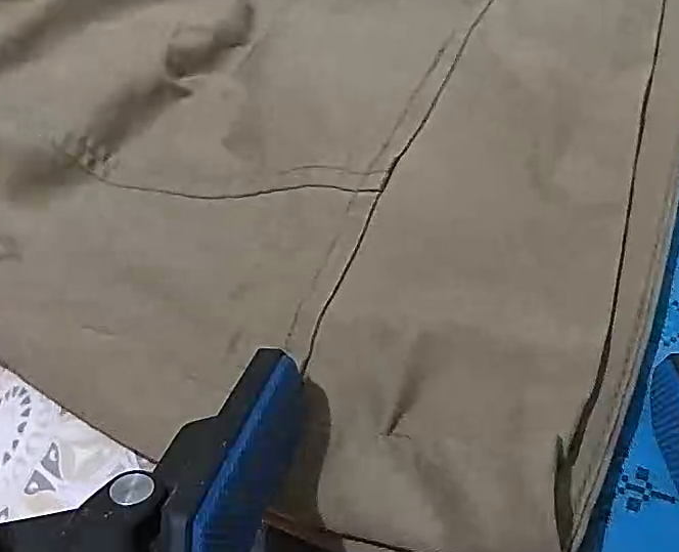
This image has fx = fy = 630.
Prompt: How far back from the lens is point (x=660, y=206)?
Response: 12.8 cm.

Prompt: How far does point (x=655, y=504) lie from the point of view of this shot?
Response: 10.1 cm.

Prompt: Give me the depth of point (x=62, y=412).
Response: 15.6 cm.

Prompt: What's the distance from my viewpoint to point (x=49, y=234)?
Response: 15.7 cm.

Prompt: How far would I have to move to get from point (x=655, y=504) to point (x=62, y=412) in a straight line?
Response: 14.3 cm.

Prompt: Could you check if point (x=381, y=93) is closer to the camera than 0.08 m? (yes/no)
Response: No.

